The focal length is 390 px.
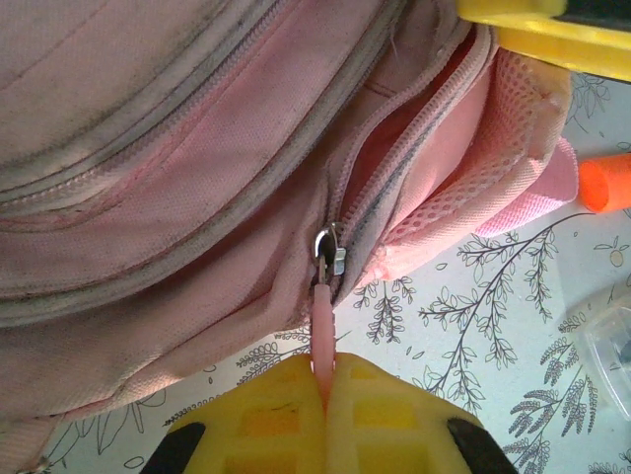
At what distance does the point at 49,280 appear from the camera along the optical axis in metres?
0.095

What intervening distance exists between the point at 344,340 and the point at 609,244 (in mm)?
144

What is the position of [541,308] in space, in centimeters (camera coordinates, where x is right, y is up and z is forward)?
(9.8, -3.1, 16.8)

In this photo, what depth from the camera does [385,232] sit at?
3.98 inches

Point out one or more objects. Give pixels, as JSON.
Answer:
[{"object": "student bag", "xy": [149, 148]}]

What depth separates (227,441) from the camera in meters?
0.060

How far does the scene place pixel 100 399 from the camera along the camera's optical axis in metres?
0.104

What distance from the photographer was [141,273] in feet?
0.330

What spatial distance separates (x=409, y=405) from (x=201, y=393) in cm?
8.2

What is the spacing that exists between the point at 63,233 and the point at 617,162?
22.5cm

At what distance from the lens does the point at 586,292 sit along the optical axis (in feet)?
0.578

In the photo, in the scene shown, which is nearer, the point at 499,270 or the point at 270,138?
the point at 270,138

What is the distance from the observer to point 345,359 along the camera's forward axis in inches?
3.42

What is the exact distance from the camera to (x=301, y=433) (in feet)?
0.205

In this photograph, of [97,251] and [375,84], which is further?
[375,84]

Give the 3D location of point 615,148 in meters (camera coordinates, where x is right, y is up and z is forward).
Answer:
(0.157, 0.047, 0.201)

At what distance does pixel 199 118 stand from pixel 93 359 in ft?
0.231

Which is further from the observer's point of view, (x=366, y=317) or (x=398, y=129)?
(x=366, y=317)
